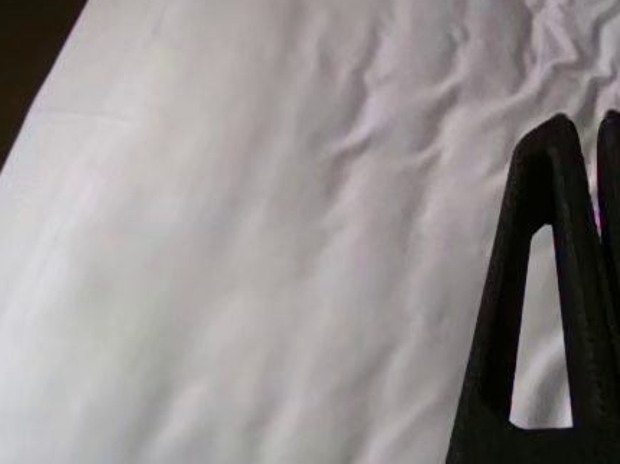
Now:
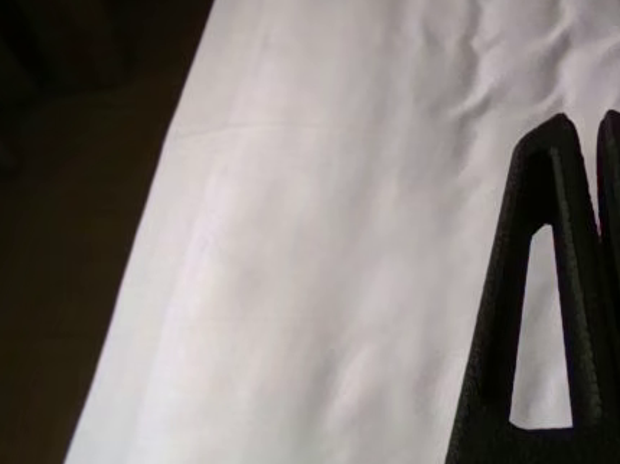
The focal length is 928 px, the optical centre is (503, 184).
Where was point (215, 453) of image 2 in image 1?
[35, 463]
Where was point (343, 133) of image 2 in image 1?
[219, 147]
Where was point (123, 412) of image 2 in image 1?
out of view
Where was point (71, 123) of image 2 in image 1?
out of view
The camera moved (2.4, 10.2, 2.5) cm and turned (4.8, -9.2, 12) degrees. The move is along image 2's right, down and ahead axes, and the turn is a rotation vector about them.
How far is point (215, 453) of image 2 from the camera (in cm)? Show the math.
In image 1: (35, 463)
Lens distortion: small
Without the rotation = (35, 463) rotated by (-4.8, 9.2, -12) degrees = (269, 605)
Disparity in y = 605 − 453 = 152 px
Pixels from centre = 605 − 184 = 421 px
Depth = (focal length × move down − pixels from centre × move ahead) ÷ disparity = (928 × 10.2 − 421 × 2.5) ÷ 152 = (9465.6 − 1052.5) ÷ 152 = 8413.1 ÷ 152 = 55.3 cm
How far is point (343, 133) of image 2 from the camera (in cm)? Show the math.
In image 1: (219, 147)
Lens distortion: small
Without the rotation = (219, 147) rotated by (-4.8, 9.2, -12) degrees = (381, 267)
Disparity in y = 267 − 133 = 134 px
Pixels from centre = 267 − 184 = 83 px
Depth = (focal length × move down − pixels from centre × move ahead) ÷ disparity = (928 × 10.2 − 83 × 2.5) ÷ 134 = (9465.6 − 207.5) ÷ 134 = 9258.1 ÷ 134 = 69.1 cm
